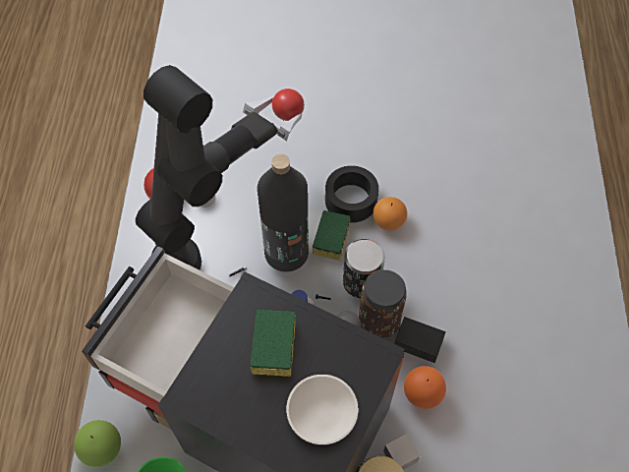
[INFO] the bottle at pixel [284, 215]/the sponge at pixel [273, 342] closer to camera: sponge
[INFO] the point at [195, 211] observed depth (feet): 5.2
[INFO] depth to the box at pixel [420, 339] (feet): 4.6
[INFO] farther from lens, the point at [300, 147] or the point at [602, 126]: point at [602, 126]
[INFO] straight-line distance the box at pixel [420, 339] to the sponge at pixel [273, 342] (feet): 1.3
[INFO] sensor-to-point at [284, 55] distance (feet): 5.9
